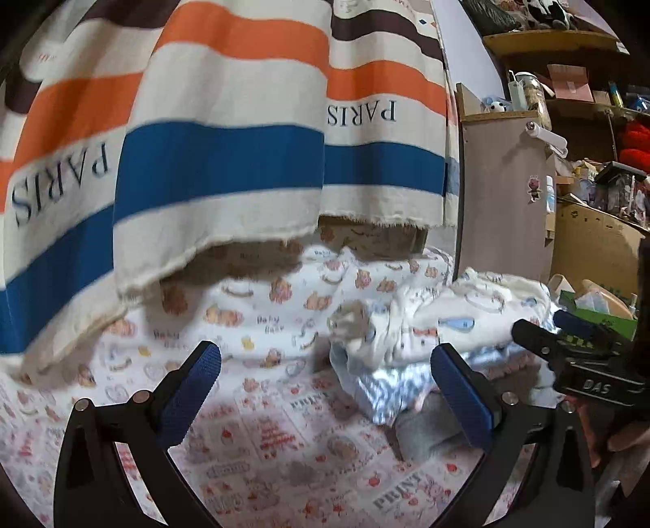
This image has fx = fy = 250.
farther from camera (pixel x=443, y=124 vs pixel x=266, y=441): pixel x=443, y=124
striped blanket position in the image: x=228, y=154
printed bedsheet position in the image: x=260, y=438
